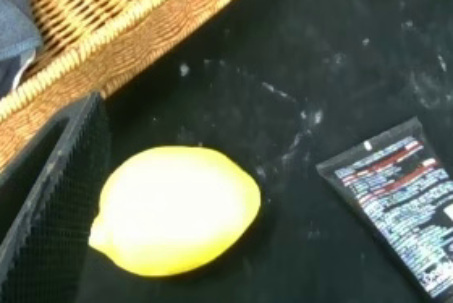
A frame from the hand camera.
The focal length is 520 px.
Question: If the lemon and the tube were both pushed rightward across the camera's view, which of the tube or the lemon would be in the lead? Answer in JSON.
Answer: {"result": "the tube"}

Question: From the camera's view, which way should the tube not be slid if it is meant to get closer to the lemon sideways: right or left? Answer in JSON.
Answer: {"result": "right"}

